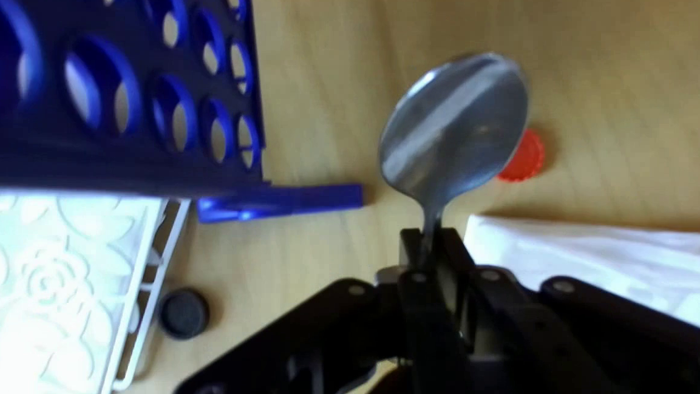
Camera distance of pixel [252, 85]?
Close to 0.216 m.
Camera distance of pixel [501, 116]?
Close to 0.136 m.
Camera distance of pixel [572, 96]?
Close to 0.251 m.
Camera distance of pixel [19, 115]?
Close to 0.084 m.
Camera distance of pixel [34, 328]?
Close to 0.255 m.
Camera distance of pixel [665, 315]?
Close to 0.108 m.
